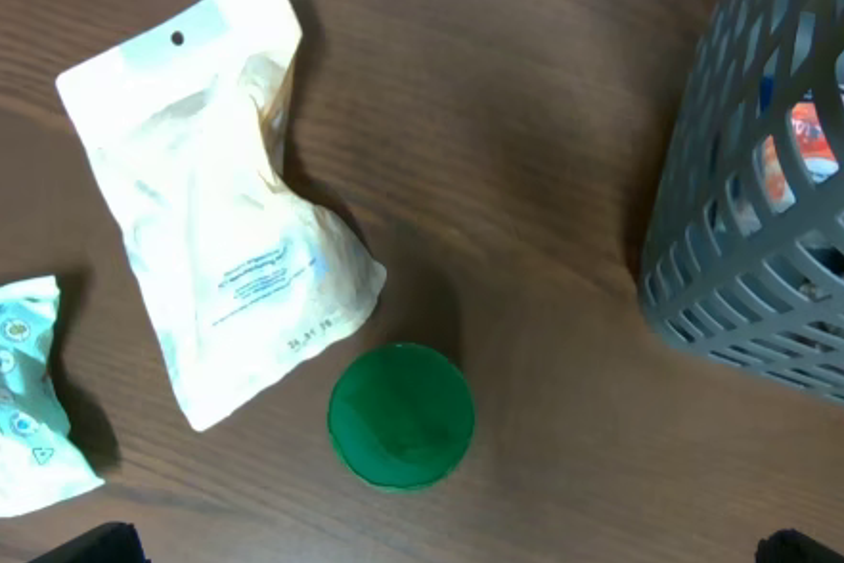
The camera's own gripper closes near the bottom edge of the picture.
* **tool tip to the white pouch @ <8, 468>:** 29.5 centimeters.
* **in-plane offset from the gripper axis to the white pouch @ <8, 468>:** Left 21.4 centimeters, down 11.3 centimeters.
